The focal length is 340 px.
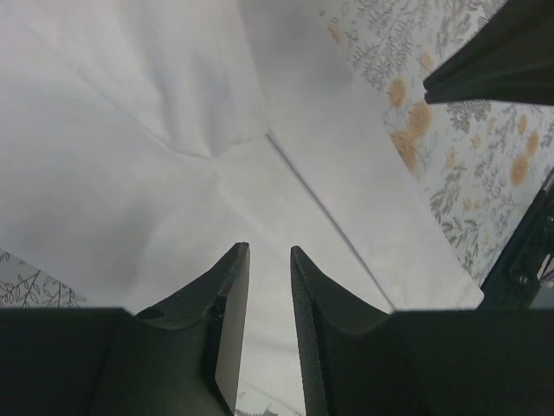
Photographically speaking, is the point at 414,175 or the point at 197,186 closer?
the point at 197,186

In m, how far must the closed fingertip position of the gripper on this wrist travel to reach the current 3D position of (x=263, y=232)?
0.100

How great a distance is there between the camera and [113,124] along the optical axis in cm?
18.8

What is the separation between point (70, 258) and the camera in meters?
0.190

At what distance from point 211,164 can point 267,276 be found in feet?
0.314

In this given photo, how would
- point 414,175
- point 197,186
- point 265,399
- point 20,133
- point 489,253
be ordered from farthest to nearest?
point 489,253
point 414,175
point 265,399
point 197,186
point 20,133

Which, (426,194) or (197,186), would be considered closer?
(197,186)

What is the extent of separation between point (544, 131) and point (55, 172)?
1.764 feet

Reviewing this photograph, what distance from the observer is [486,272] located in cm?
42.1

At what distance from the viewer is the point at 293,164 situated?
251 millimetres

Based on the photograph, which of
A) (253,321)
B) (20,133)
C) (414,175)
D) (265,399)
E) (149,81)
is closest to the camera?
(20,133)

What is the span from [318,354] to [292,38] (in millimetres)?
230

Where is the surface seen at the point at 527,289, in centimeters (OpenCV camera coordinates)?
(36.6, 11.2, 47.7)

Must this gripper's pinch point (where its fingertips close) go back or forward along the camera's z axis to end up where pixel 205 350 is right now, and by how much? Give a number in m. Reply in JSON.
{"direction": "back", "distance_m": 0.096}

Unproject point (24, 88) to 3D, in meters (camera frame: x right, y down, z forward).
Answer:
(-0.121, -0.060, 0.166)

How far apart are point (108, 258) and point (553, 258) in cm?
59.0

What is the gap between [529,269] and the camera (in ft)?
1.530

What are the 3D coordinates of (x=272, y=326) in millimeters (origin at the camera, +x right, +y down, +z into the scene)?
(2, 91, 269)

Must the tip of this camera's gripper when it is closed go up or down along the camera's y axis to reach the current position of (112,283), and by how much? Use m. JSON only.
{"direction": "down", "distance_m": 0.026}

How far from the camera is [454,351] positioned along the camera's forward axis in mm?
31

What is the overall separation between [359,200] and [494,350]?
267 mm

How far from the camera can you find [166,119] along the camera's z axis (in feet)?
0.662

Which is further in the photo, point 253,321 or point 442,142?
point 442,142

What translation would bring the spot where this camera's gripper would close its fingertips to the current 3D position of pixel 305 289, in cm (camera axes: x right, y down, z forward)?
(1.1, 0.3, -5.6)

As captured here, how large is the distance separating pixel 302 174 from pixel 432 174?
157 mm

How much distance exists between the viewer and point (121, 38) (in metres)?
0.182

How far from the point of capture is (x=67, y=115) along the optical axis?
177 millimetres
